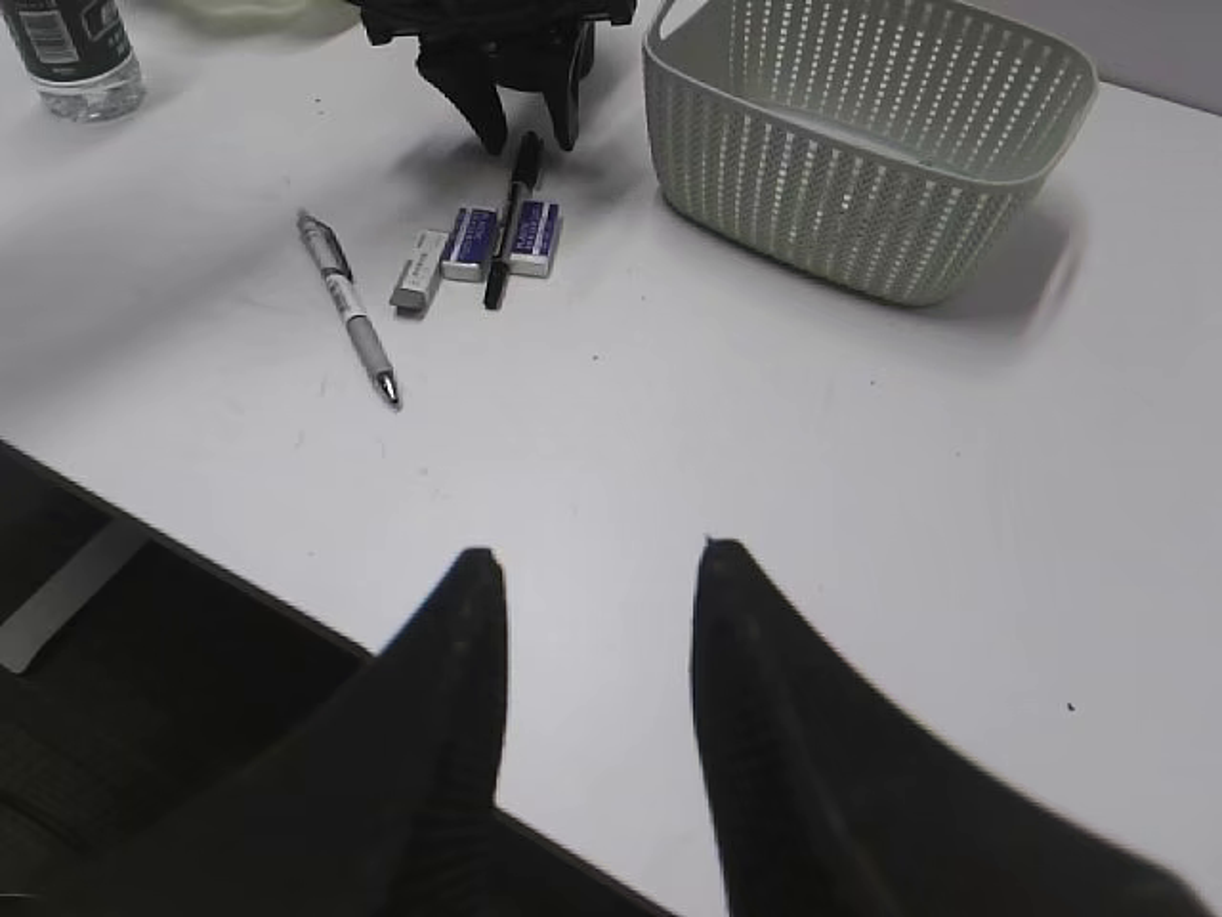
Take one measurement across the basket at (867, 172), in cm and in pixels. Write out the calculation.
Real span ≈ 19.2 cm
Opposite edges: (643, 49), (1035, 191)
Apparent span = √((1035 − 643)² + (191 − 49)²) = 417 px
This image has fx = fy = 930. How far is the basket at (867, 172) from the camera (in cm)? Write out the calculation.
Depth = focal length × real span ÷ apparent span = 930 × 19.2 ÷ 417 = 42.8 cm
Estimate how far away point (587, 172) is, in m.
0.54
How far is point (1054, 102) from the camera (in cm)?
48.3
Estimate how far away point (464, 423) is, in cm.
42.0
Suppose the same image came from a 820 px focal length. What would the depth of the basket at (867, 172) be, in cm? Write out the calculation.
Depth = focal length × real span ÷ apparent span = 820 × 19.2 ÷ 417 = 37.8 cm
